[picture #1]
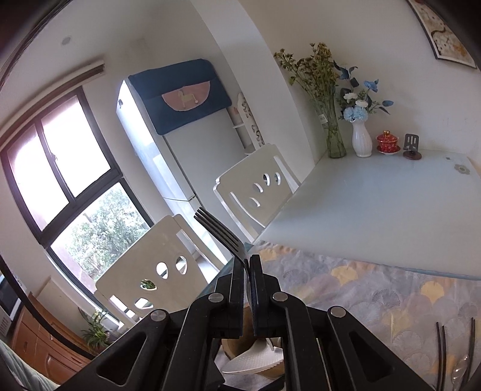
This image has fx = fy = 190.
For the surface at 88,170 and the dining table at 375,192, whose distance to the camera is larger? the surface at 88,170
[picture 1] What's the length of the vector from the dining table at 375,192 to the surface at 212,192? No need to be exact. around 870 millimeters
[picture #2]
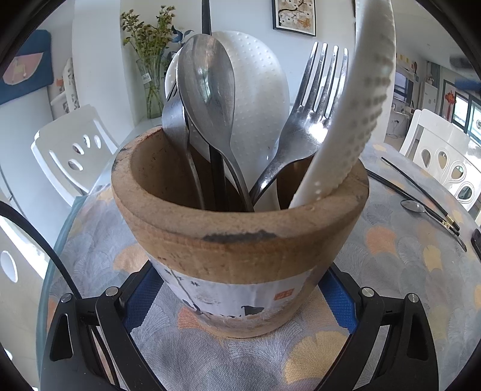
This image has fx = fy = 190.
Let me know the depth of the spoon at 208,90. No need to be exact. around 74 millimeters
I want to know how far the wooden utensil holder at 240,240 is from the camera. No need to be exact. around 33 millimeters
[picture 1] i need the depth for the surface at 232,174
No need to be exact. around 625 millimeters
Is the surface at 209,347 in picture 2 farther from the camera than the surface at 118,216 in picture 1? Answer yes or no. no
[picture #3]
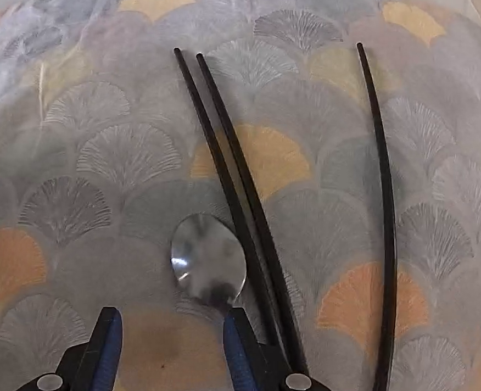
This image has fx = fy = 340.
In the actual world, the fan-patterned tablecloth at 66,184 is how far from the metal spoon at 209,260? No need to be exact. around 90 millimeters
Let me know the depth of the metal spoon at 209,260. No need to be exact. around 156 millimeters
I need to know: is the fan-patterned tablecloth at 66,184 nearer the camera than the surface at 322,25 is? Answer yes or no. yes
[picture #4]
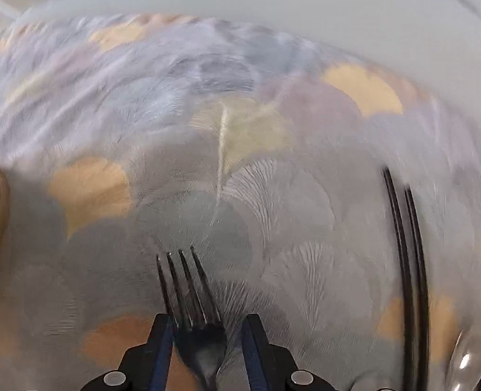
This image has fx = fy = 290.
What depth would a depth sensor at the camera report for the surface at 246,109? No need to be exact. around 165 millimeters
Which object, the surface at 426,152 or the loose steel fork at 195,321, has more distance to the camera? the surface at 426,152
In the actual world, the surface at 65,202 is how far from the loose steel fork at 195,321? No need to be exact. around 98 millimeters
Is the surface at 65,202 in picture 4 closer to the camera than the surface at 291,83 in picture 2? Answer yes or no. yes
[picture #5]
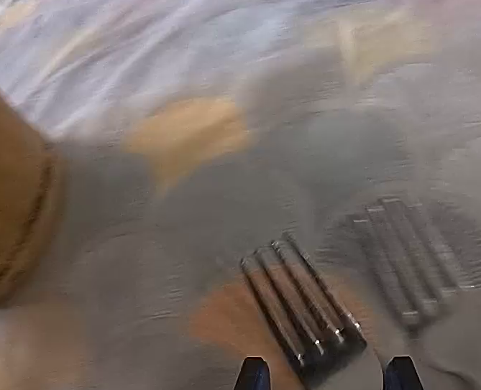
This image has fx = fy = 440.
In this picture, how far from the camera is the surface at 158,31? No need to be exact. around 238 millimeters
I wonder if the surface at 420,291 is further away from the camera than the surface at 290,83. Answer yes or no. no
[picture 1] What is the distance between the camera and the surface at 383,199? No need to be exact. around 414 millimeters
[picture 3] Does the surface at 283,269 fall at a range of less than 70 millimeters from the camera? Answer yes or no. no
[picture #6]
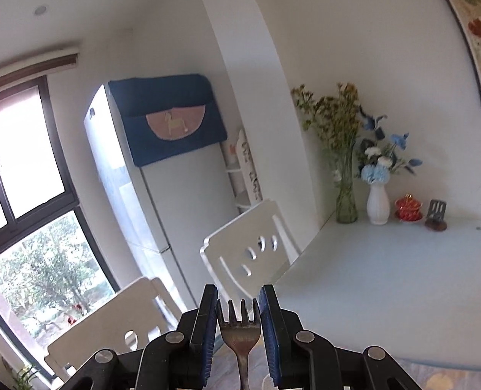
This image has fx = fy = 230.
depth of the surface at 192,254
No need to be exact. around 1106 millimeters
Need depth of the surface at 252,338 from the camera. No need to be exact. around 94 millimeters
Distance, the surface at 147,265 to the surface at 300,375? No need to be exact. around 1308 millimeters
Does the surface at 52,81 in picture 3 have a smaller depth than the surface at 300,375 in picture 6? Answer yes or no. no
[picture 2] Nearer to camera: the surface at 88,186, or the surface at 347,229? the surface at 347,229
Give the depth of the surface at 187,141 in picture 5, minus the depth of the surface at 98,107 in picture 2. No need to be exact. -338 millimeters
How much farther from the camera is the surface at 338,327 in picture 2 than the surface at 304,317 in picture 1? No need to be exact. 41 millimeters
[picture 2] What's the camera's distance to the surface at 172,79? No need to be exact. around 72 millimeters
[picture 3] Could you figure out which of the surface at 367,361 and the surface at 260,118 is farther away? the surface at 260,118
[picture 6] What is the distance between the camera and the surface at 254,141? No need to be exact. around 926 millimeters
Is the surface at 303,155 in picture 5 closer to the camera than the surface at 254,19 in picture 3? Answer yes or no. yes
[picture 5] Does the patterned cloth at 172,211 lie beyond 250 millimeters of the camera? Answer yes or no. no
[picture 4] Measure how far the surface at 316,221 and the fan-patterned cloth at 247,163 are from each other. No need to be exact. around 46 millimeters
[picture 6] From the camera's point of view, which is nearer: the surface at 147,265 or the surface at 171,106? the surface at 171,106
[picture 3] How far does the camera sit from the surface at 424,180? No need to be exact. around 170 millimeters
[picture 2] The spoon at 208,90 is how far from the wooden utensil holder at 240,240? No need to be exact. around 73 millimeters
